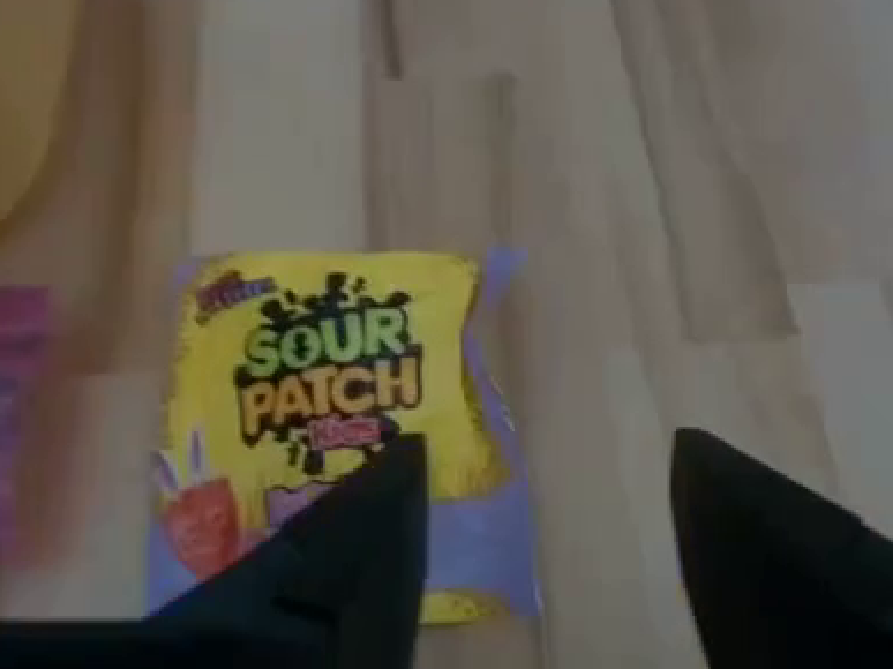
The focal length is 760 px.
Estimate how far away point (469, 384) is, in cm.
16.1
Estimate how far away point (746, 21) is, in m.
0.21
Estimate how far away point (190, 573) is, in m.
0.14
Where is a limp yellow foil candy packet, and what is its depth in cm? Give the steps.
Pixel: (328, 351)
Edge pixels: (162, 437), (513, 437)
Apparent size = 513 − 162 = 351 px
Actual size ≈ 7.0 cm
Distance from the camera = focal length × actual size / apparent size = 760 × 7.0 / 351 = 15.2 cm
